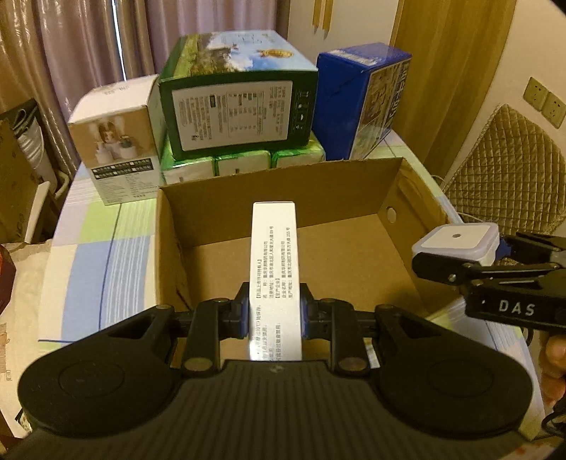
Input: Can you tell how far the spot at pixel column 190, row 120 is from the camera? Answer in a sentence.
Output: The z-distance from the camera to the spot at pixel column 190, row 120 is 31 cm.
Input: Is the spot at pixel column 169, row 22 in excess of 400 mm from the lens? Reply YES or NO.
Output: YES.
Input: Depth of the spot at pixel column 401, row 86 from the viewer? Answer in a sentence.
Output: In this image, the depth of the spot at pixel column 401, row 86 is roughly 50 cm.
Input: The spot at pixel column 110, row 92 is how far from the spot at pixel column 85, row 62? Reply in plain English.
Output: Straight-line distance, the spot at pixel column 85, row 62 to the spot at pixel column 110, row 92: 106 cm.
